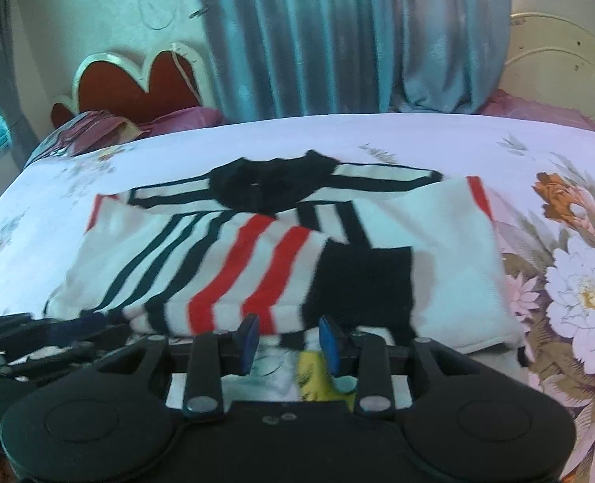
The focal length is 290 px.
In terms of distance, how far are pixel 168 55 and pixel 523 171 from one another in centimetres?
166.7

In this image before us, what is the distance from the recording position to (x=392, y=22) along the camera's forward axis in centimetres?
97.1

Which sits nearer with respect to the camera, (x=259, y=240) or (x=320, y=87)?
(x=259, y=240)

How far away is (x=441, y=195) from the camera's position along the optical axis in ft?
0.838

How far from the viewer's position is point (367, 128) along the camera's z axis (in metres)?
0.404

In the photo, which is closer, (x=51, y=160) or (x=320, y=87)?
(x=51, y=160)

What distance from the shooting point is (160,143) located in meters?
0.492

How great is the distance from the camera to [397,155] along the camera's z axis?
342 millimetres

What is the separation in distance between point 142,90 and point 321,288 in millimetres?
1767

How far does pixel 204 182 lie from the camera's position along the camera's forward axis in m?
0.349

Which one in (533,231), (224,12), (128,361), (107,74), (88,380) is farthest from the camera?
(107,74)

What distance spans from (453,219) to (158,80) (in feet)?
5.606

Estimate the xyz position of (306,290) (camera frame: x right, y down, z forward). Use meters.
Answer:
(0.006, 0.035, 0.207)

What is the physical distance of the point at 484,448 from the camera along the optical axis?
37 mm

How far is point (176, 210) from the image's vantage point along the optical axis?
1.054 feet

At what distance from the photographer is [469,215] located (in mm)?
238

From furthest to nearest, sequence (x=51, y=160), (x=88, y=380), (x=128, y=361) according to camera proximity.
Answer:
(x=51, y=160) > (x=128, y=361) > (x=88, y=380)

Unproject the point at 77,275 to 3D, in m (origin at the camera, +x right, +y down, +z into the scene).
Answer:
(-0.244, 0.036, 0.259)

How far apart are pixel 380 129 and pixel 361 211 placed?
0.203 m

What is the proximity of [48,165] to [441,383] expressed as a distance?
868mm

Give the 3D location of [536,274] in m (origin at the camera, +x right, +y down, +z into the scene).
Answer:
(0.212, 0.027, 0.195)

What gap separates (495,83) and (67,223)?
1.649 meters
